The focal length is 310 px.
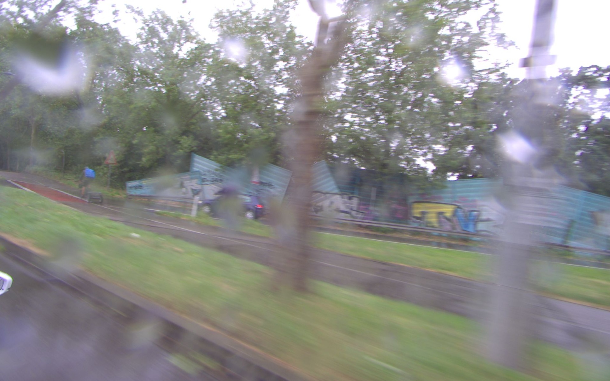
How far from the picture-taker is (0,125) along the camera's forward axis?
39085mm

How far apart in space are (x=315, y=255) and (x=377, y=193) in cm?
1484

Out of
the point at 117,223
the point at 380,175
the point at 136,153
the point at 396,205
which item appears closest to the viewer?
the point at 117,223

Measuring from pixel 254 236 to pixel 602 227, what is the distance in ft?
79.8

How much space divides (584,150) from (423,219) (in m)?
13.2

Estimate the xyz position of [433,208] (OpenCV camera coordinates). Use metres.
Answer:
(9.03, 0.61, 22.25)

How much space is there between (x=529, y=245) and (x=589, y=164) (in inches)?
1124

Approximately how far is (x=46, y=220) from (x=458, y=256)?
13676 millimetres

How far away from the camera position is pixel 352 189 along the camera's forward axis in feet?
74.9

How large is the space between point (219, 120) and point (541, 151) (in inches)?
991

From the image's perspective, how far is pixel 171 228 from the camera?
10588 mm

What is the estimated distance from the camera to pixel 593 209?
2154 centimetres

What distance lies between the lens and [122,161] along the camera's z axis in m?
28.4

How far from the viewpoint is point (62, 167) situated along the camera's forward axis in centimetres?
3390

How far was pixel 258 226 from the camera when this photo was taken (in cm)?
1393

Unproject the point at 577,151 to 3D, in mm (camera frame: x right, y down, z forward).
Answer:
(20014, -3348, 23149)

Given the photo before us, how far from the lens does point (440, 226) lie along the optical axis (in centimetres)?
2226

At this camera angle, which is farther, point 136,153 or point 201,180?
point 136,153

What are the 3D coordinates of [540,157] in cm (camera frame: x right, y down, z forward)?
(217, -37, 290)

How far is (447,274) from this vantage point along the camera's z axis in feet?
26.8

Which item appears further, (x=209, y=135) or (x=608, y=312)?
(x=209, y=135)

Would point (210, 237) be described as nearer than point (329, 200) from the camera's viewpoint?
Yes

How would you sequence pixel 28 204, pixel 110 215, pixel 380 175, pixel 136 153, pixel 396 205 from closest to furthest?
pixel 28 204 → pixel 110 215 → pixel 380 175 → pixel 396 205 → pixel 136 153
